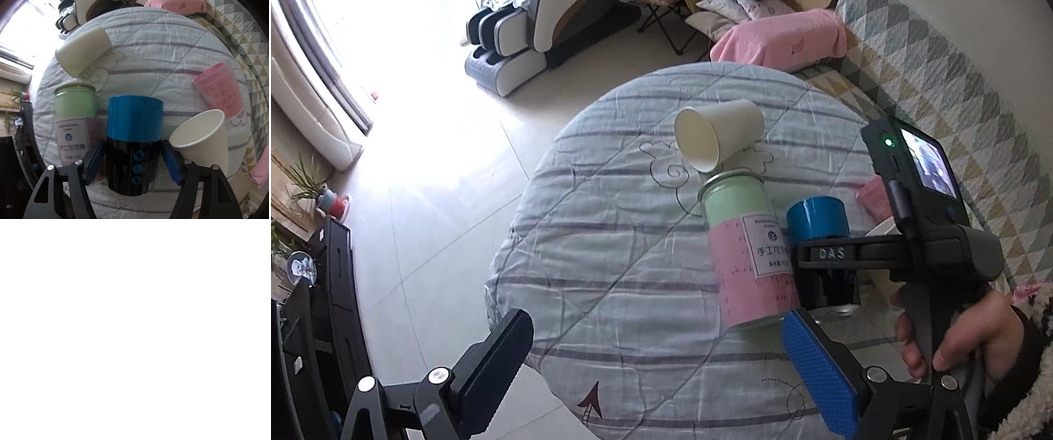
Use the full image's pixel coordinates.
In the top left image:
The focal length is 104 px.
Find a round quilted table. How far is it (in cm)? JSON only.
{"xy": [151, 50], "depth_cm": 15.2}
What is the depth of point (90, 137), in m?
0.118
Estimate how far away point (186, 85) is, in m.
0.140
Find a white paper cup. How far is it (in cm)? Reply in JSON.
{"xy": [203, 139], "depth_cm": 7.2}
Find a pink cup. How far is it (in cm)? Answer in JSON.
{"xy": [218, 91], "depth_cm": 9.0}
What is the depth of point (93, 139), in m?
0.124
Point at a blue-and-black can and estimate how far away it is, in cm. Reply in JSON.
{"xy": [134, 143], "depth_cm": 9.1}
